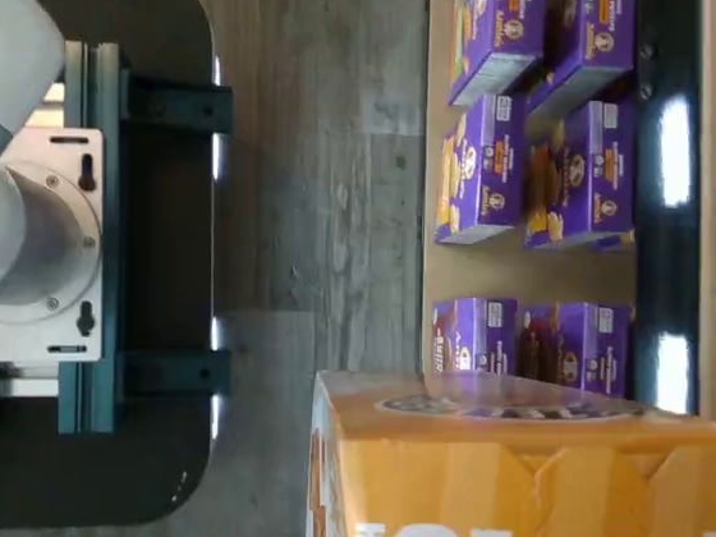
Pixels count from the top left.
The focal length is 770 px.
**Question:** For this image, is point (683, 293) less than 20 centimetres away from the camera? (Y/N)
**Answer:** N.

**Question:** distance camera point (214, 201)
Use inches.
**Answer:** Approximately 28.4 inches.

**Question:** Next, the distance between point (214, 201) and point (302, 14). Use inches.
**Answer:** Approximately 18.2 inches.

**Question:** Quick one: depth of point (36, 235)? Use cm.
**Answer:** Approximately 51.2 centimetres.

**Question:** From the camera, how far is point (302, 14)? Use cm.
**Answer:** Approximately 108.0 centimetres.

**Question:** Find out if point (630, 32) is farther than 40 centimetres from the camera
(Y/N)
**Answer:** Y.

